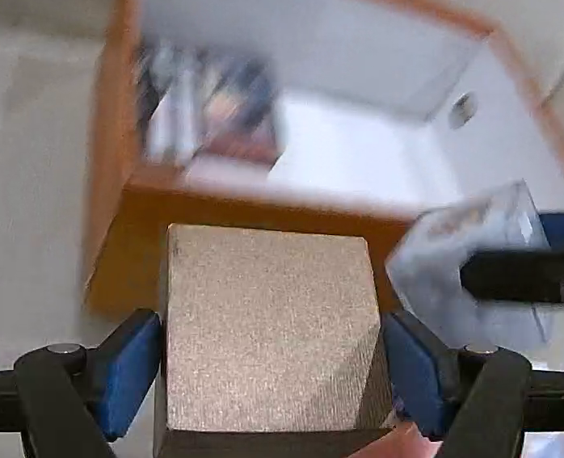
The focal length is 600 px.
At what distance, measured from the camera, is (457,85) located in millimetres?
510

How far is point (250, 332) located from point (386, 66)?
0.39 meters

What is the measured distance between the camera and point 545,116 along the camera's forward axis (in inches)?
16.67

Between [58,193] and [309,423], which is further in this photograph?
[58,193]

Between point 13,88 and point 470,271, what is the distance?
33.3cm

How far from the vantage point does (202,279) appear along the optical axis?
14.0cm

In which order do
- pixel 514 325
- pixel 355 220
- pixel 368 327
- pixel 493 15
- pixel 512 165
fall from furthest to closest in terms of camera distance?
pixel 493 15 → pixel 512 165 → pixel 355 220 → pixel 514 325 → pixel 368 327

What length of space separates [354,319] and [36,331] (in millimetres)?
229

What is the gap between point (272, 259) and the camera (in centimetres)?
14.8

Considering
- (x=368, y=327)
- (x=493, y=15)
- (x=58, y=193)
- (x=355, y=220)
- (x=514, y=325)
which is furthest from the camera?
(x=493, y=15)

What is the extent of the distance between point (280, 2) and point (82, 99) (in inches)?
6.28

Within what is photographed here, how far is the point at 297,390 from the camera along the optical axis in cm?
13.1

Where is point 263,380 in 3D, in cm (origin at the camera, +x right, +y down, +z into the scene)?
(-0.4, 3.3, 13.0)

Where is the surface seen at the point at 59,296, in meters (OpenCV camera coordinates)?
(-0.126, 0.040, 0.327)

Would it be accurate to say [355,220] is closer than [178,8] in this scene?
Yes

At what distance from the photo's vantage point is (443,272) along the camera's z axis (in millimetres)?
227

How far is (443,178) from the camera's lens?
20.45 inches

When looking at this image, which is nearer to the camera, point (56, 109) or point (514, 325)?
point (514, 325)

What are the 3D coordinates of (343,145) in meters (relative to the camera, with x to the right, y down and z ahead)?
(0.050, -0.067, 0.487)

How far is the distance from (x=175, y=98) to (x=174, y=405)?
0.31m

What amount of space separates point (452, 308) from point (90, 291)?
18.8 cm

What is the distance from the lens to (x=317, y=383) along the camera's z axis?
133 mm

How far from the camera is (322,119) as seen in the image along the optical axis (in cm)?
49.4
